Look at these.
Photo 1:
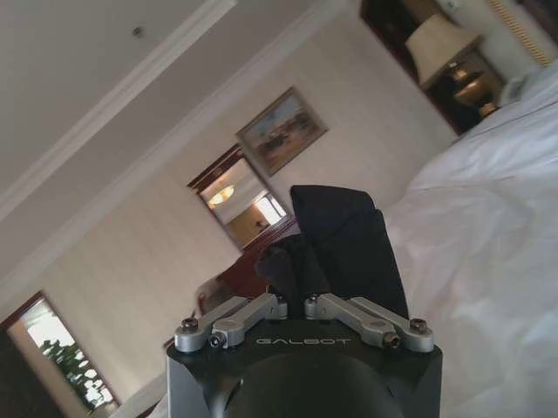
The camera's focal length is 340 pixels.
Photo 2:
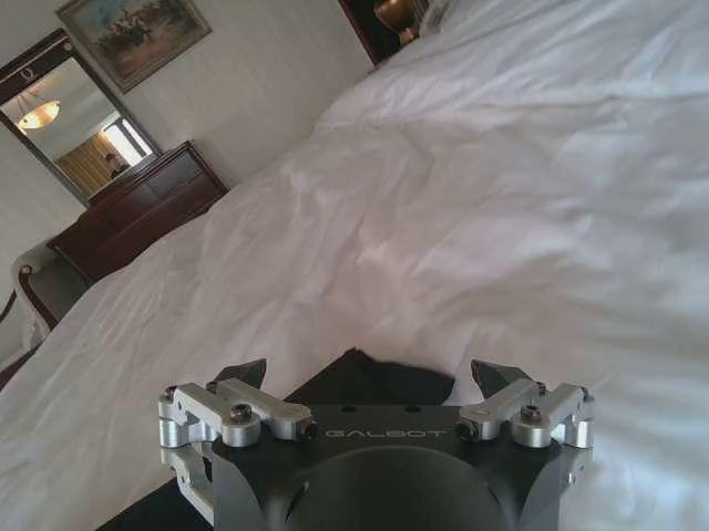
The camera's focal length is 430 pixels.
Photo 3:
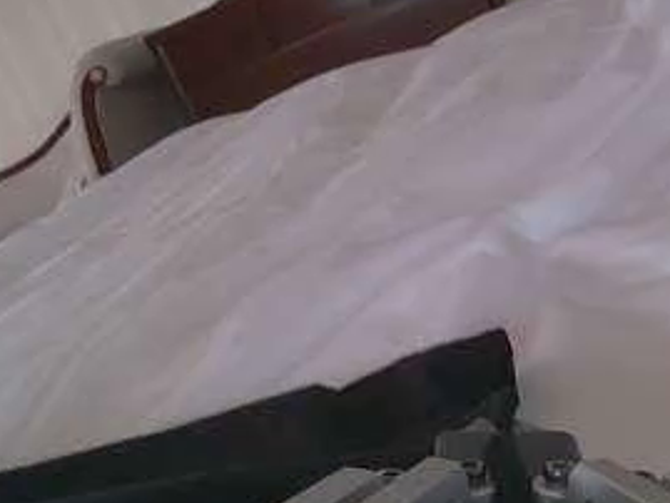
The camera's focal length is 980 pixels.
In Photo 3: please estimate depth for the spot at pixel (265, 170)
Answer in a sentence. I'd estimate 0.97 m.
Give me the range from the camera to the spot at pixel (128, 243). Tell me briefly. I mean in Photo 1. 3.96 m from the camera.
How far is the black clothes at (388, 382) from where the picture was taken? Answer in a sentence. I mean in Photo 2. Its depth is about 0.32 m.
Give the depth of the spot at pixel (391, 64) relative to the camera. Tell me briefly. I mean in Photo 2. Roughly 1.35 m.
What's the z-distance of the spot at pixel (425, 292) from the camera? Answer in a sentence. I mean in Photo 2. That's 0.39 m.
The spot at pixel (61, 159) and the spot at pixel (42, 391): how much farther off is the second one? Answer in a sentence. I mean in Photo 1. It's 1.26 m farther away.
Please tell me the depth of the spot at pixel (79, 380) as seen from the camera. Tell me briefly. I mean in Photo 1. Maybe 4.25 m.
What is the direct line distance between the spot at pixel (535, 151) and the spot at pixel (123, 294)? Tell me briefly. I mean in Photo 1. Roughly 4.19 m.
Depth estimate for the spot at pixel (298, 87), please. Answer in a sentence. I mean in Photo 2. The camera is 3.45 m from the spot at pixel (298, 87).
